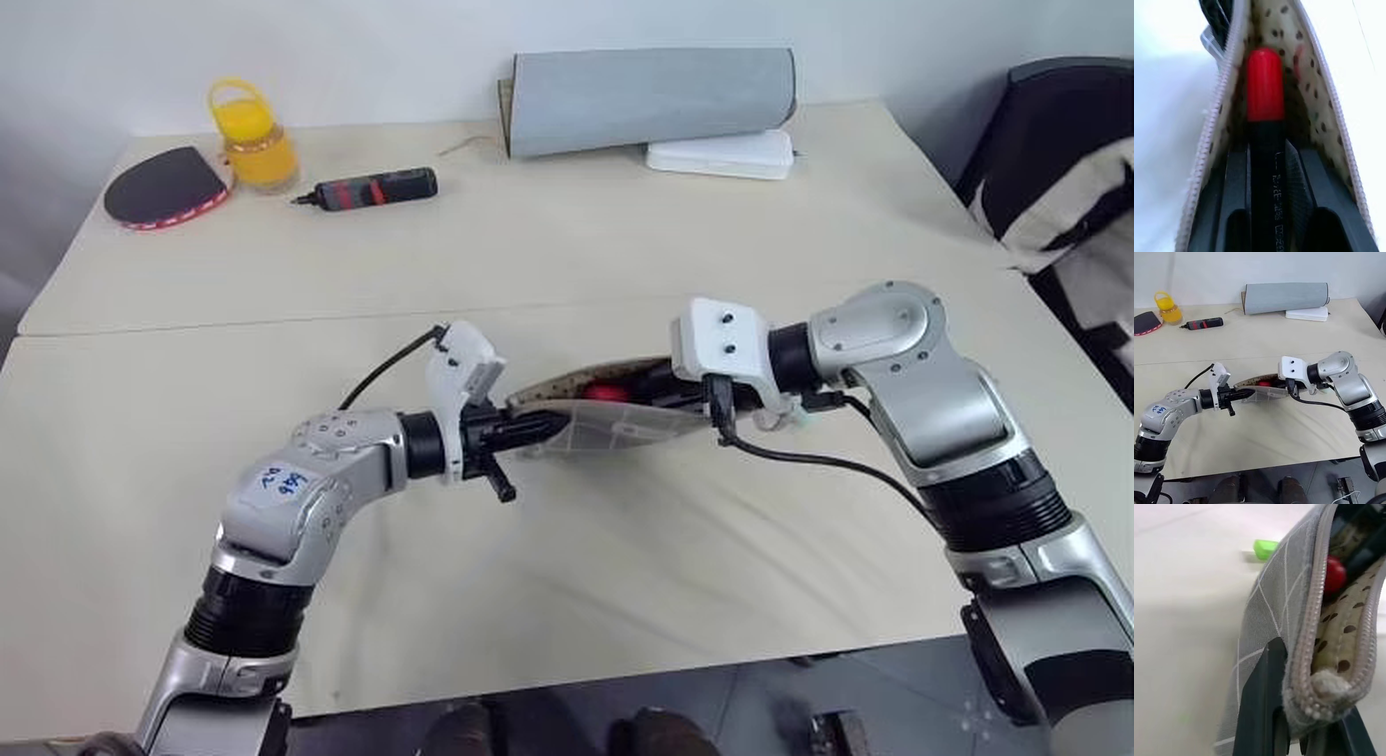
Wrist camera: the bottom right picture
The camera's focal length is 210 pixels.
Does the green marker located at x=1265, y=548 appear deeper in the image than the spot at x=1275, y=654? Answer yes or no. Yes
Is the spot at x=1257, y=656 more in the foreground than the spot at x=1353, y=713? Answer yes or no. No
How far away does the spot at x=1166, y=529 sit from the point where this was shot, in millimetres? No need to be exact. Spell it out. Two hundred fifty-five millimetres
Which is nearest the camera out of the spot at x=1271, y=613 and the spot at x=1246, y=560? The spot at x=1271, y=613
